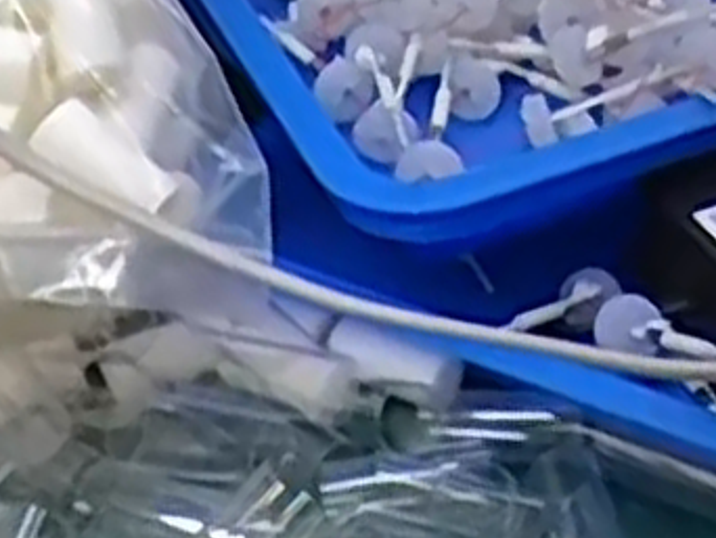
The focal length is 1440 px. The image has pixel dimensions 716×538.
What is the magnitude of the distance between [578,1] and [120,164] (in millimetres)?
169

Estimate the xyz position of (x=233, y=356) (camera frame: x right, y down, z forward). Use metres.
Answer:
(-0.038, 0.027, 0.449)

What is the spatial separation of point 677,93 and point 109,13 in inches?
7.06

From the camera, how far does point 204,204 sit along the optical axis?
0.43m

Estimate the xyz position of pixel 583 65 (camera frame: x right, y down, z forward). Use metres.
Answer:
(0.074, -0.067, 0.466)

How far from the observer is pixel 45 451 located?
404 millimetres

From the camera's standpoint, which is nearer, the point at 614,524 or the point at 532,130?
the point at 614,524

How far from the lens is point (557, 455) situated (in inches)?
16.24

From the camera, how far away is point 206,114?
43.9cm

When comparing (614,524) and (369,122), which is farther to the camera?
(369,122)

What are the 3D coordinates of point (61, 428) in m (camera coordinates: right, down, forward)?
(-0.081, 0.043, 0.409)

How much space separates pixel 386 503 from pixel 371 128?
130mm

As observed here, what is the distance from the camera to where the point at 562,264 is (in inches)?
18.75

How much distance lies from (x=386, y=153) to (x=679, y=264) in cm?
10.2

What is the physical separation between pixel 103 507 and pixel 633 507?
145mm

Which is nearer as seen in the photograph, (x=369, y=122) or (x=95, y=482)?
(x=95, y=482)

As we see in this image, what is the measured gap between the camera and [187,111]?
1.444 ft

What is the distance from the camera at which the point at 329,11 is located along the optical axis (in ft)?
1.69

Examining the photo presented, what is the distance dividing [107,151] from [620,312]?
15.7cm

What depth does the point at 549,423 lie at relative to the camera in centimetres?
41.7

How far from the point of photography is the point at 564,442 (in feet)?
1.36
